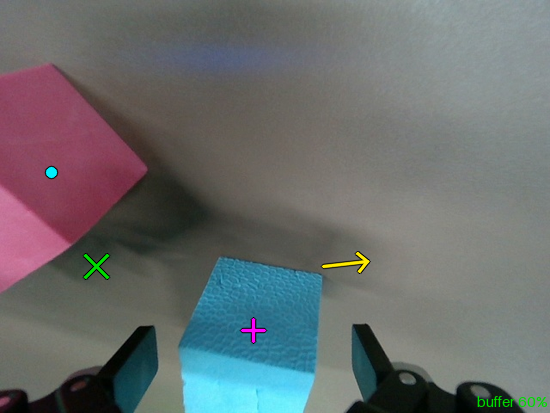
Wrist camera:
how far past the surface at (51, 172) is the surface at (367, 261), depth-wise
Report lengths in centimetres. 5.0
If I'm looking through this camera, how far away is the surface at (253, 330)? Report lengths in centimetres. 14.1
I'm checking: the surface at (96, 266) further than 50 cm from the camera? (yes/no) No.
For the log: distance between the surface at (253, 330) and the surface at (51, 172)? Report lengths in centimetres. 9.9
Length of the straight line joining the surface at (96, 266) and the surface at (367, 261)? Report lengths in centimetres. 16.1
